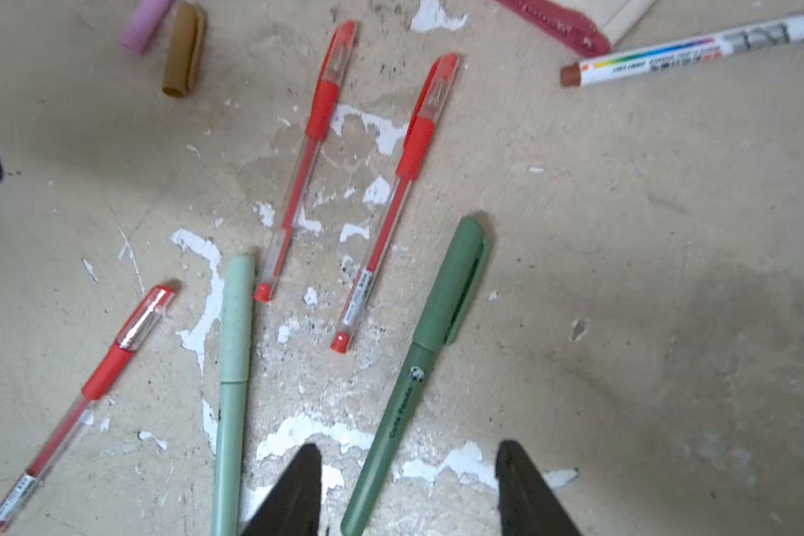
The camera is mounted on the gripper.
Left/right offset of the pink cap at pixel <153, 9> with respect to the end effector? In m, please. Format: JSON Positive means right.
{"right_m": -0.157}

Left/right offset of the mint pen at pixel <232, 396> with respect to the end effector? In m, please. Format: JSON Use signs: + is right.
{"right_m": -0.079}

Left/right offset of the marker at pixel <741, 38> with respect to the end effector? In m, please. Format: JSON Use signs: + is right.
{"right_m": 0.146}

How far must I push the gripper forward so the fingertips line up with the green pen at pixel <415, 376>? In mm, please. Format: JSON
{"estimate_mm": 69}

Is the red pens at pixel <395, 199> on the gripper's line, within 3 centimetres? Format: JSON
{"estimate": true}

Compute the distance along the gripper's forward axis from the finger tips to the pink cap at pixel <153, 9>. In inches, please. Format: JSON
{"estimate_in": 9.2}

